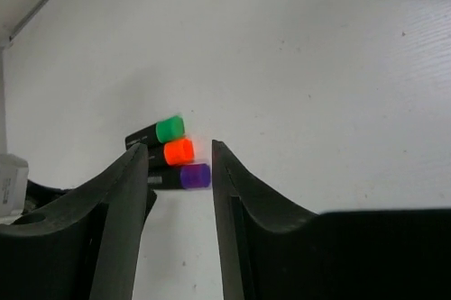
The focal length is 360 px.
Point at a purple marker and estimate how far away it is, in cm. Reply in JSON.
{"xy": [191, 177], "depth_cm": 38.5}
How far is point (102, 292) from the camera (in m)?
0.074
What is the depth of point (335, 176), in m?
0.295
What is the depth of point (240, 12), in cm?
37.3
